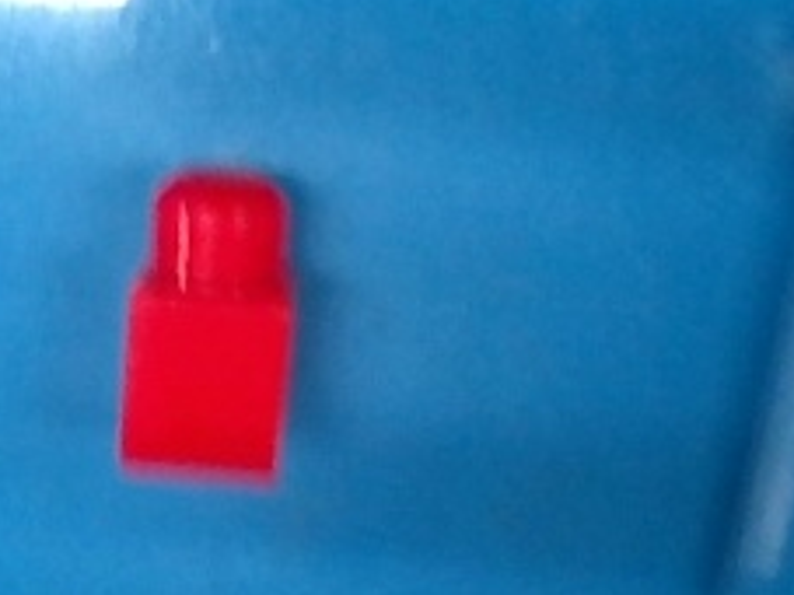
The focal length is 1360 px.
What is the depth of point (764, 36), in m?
0.272
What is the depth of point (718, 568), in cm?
30.5
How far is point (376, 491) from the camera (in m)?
0.300
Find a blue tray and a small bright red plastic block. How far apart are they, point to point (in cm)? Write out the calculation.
Blue tray: at (634, 92), depth ≈ 27.6 cm
Small bright red plastic block: at (215, 306), depth ≈ 25.5 cm
Difference in the image plane ≈ 9.5 cm
Depth difference = 27.6 − 25.5 = 2.1 cm
Total distance = √(difference in the image plane² + depth difference²) = √(9.5² + 2.1²) = 9.7 cm
